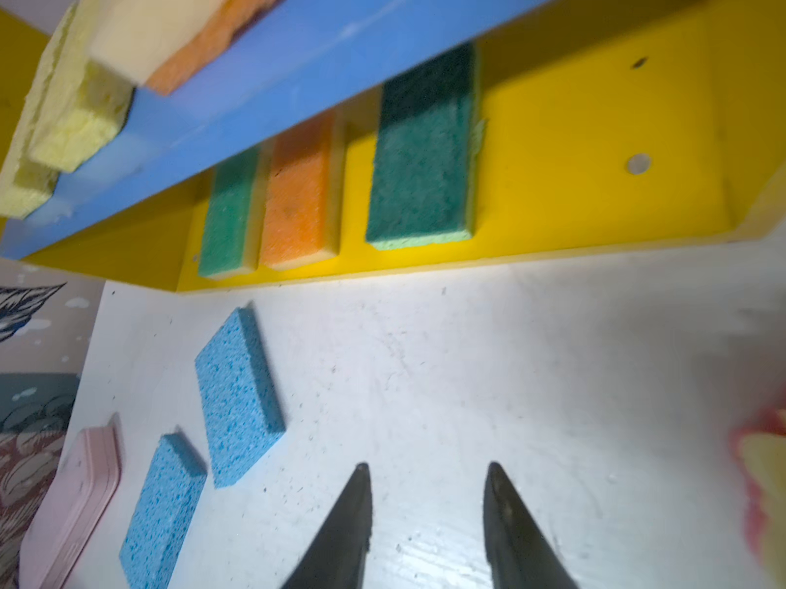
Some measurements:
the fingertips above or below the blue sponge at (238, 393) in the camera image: below
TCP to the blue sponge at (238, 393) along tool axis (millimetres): 150
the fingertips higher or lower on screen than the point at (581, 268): lower
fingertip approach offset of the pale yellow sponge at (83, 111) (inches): 3.4
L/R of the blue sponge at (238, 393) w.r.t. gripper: left
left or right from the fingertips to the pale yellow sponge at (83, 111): left
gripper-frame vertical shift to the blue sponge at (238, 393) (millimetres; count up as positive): -109
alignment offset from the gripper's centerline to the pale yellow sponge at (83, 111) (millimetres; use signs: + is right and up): [-134, 88]
